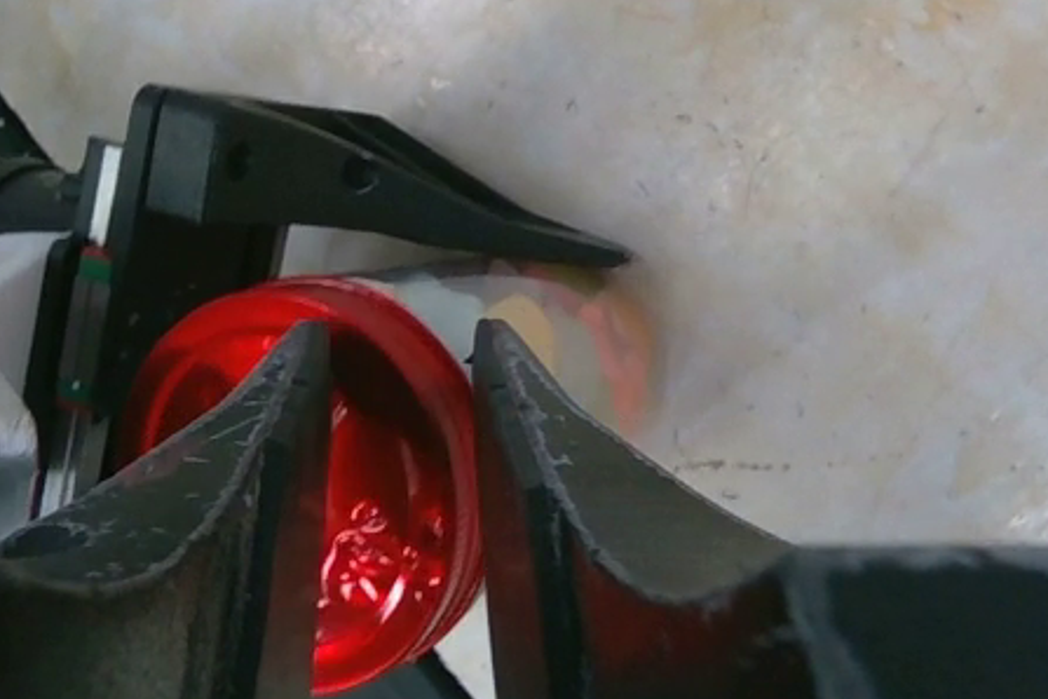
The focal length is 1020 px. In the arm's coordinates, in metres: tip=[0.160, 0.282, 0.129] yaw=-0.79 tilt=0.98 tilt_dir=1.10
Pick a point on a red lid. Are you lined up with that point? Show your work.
Red lid: at (399, 528)
Going straight down, the gripper lands at: (404, 341)
Error right in the picture ≈ -0.001 m
Error up in the picture ≈ -0.026 m
Picture right, in the arm's axes = (cos(yaw), sin(yaw)) = (cos(-0.79), sin(-0.79)) = (0.704, -0.710)
Picture up, in the arm's axes = (-sin(yaw), cos(yaw)) = (0.710, 0.704)
Move = error right · picture right + error up · picture up = -0.001 · (0.704, -0.710) + (-0.026) · (0.710, 0.704) = (-0.019, -0.018) m
Target = tip + move = (0.160, 0.282) + (-0.019, -0.018) = (0.141, 0.264) m
Distance to move = √((-0.019)² + (-0.018)²) = 0.026 m
Lined up (within 0.02 m)? 0.026 ≥ 0.02, so no
